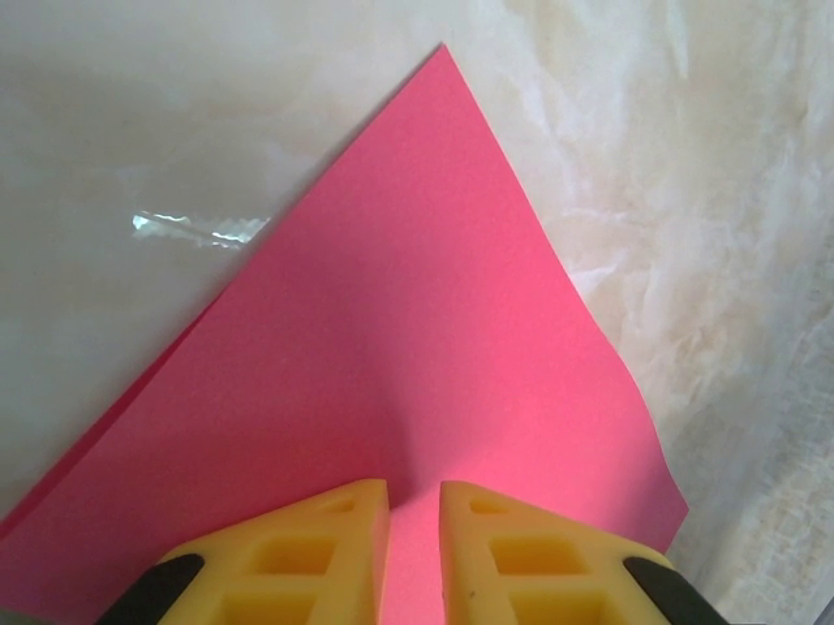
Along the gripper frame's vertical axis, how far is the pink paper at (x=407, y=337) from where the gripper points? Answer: up 1.1 inches
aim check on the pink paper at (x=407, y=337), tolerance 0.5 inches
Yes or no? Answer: no
